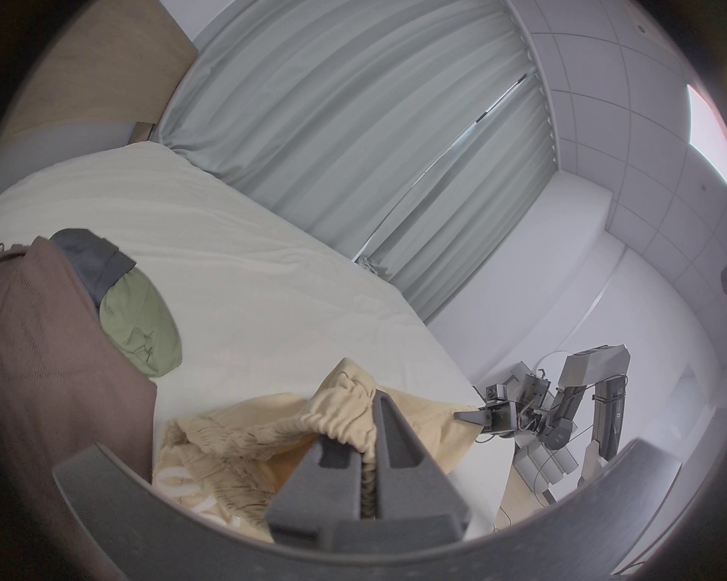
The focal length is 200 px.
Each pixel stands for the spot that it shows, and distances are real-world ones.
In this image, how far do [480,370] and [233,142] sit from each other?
2.835m

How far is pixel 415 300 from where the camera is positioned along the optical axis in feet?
6.313

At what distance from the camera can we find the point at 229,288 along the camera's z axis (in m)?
0.352

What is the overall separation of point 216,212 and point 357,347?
619 mm

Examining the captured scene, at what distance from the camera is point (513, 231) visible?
6.135ft

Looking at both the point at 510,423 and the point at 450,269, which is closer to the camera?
the point at 510,423

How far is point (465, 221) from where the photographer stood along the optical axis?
153.8cm

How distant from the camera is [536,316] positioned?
1705 millimetres

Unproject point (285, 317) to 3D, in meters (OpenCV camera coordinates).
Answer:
(-0.173, 0.059, 0.417)

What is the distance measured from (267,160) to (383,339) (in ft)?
3.387

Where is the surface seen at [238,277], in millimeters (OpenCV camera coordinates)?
(-281, -31, 397)

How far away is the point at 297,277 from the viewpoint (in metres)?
0.601

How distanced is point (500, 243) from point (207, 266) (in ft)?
8.244

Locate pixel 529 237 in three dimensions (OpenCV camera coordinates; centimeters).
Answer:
(187.3, -60.5, 176.5)

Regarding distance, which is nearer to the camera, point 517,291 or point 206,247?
point 206,247

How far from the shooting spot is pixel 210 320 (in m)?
0.268

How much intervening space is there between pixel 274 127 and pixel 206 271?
846mm

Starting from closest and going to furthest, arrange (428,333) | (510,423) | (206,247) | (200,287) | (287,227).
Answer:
1. (510,423)
2. (200,287)
3. (206,247)
4. (287,227)
5. (428,333)

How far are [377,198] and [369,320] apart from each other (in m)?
0.831

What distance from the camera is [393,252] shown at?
147.2cm

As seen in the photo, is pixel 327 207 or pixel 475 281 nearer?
pixel 327 207

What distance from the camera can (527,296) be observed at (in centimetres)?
175.5

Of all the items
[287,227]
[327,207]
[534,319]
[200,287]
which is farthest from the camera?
[534,319]
